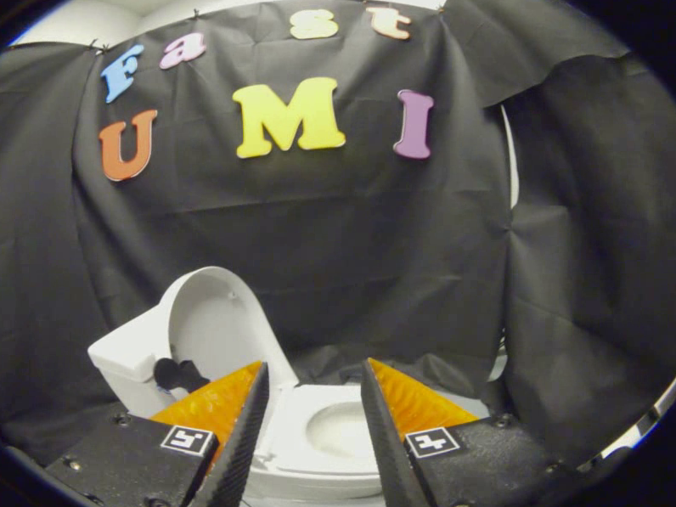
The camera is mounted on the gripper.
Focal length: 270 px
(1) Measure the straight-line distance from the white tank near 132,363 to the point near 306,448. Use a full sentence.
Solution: Taking depth into account, the white tank near 132,363 and the point near 306,448 are 0.365 m apart.
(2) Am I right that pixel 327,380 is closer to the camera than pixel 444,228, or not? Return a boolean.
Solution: false
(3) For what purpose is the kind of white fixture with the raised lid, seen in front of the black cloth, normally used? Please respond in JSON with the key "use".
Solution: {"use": "disposing of human bodily waste"}
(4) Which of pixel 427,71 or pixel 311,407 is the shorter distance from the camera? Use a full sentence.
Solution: Comparing pixel 427,71 with pixel 311,407, the nearer to the camera is pixel 311,407.
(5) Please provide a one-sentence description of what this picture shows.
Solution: A two-fingered gripper with orange and black fingers is positioned in front of a white toilet with its lid raised, against a black cloth backdrop bearing colourful letters that spell "Fast UMI".
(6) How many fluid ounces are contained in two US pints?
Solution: Two US pints contain 32 US fluid ounces.
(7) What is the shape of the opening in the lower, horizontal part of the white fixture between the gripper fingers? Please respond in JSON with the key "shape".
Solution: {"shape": "oval"}
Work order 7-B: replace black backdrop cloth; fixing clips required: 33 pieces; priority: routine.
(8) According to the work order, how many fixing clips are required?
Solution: 33 pieces
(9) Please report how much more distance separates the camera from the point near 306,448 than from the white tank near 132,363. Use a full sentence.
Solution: The depth of the point near 306,448 minus the depth of the white tank near 132,363 comes out to 0.139 m.
